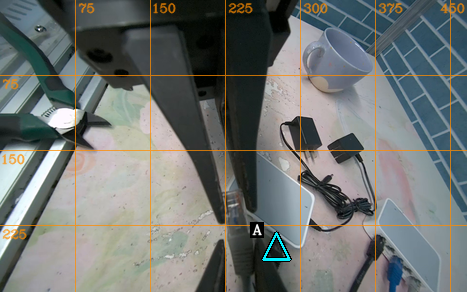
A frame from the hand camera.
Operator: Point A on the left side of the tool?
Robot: no
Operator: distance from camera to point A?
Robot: 18.0 cm
